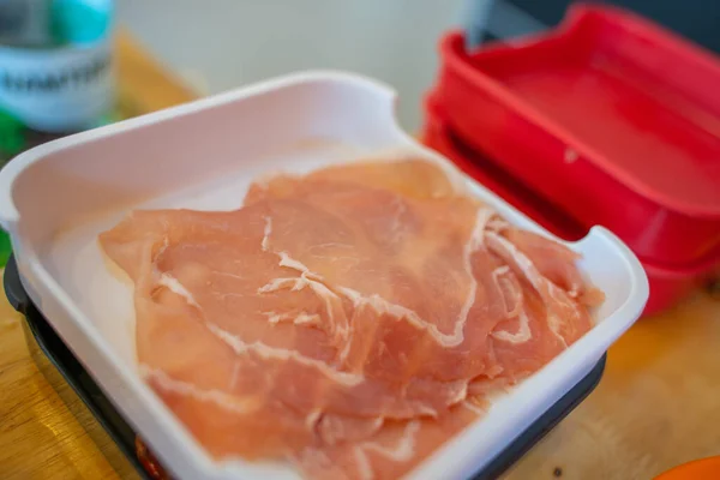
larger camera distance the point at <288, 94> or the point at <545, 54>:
point at <545, 54>
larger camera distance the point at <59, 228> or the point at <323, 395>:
point at <59, 228>
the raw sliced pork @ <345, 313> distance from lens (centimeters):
29.6
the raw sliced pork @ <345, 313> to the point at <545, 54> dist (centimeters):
18.6
